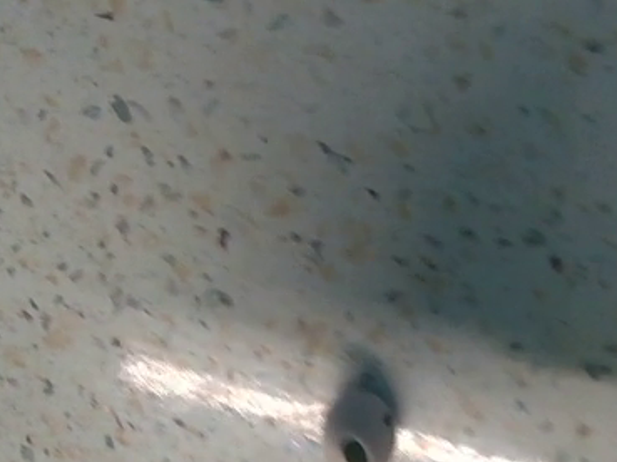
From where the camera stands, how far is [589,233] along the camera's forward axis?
4.20 inches

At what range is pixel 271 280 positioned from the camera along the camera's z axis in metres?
0.123

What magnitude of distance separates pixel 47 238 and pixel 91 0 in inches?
1.79

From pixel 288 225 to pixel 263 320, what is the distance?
0.019 m

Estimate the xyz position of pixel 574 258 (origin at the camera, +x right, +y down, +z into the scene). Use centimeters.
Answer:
(4.5, 0.5, 10.8)

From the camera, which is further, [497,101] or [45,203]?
[45,203]

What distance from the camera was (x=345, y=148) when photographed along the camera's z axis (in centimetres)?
11.5

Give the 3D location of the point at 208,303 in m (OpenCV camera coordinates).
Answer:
(-0.019, 0.014, 0.127)

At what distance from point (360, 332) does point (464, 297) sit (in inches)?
0.80

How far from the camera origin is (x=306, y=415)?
0.126 m

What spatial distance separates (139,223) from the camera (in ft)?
0.418

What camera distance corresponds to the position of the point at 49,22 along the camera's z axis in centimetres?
12.4

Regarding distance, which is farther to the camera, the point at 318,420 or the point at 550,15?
the point at 318,420

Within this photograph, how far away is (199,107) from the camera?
12.0 cm

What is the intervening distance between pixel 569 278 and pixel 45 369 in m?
0.106

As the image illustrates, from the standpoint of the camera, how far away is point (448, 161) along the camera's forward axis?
111 mm
